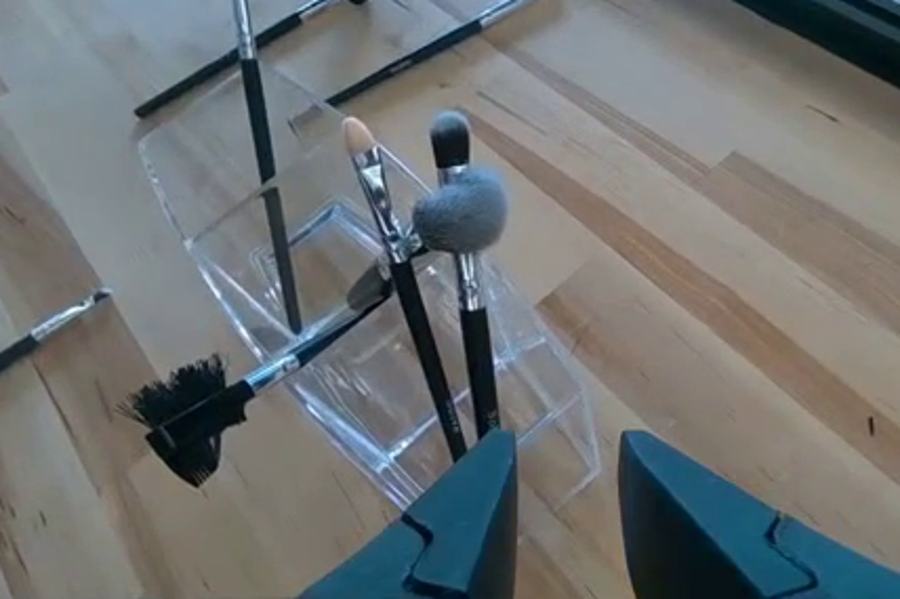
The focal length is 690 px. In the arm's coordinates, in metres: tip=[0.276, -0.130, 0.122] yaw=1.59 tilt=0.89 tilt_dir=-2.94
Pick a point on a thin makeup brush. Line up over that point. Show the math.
Thin makeup brush: at (251, 68)
Where the gripper would land: (635, 591)
Offset right in the image ~ -0.119 m
Offset up in the image ~ 0.171 m
Image right, in the arm's axes = (cos(yaw), sin(yaw)) = (cos(1.59), sin(1.59)) = (-0.019, 1.000)
Image up, in the arm's axes = (-sin(yaw), cos(yaw)) = (-1.000, -0.019)
Move = offset right * image right + offset up * image up = -0.119 * (-0.019, 1.000) + 0.171 * (-1.000, -0.019) = (-0.169, -0.122) m
Target = tip + move = (0.276, -0.130) + (-0.169, -0.122) = (0.107, -0.252) m
Length of the move = sqrt((-0.169)**2 + (-0.122)**2) = 0.208 m
Already lined up (within 0.02 m)? 0.208 >= 0.02, so no
